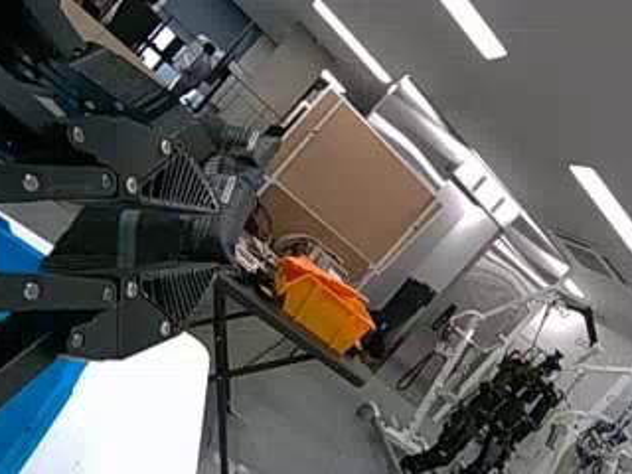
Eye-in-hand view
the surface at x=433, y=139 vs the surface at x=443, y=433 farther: the surface at x=433, y=139
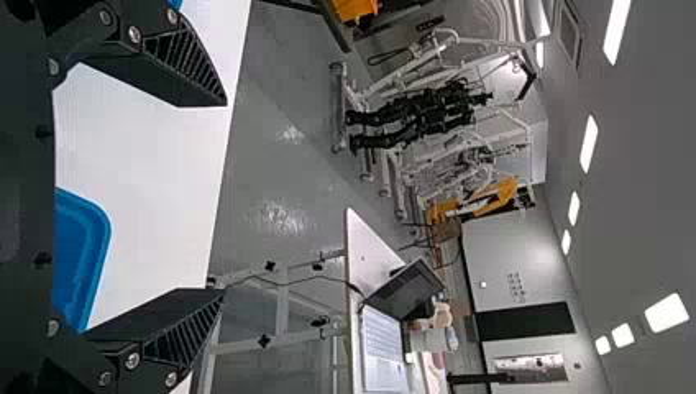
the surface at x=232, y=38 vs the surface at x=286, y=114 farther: the surface at x=286, y=114
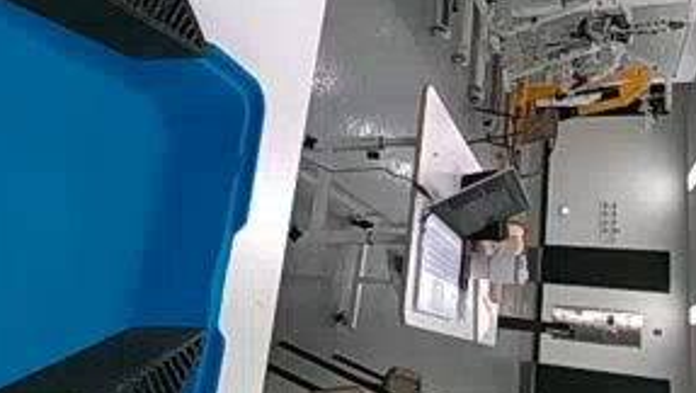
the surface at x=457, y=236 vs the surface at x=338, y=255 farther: the surface at x=338, y=255
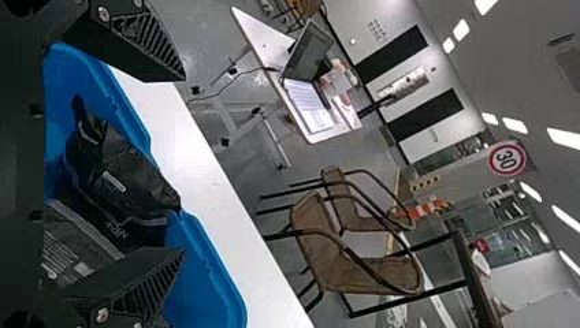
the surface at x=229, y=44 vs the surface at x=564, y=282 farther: the surface at x=564, y=282
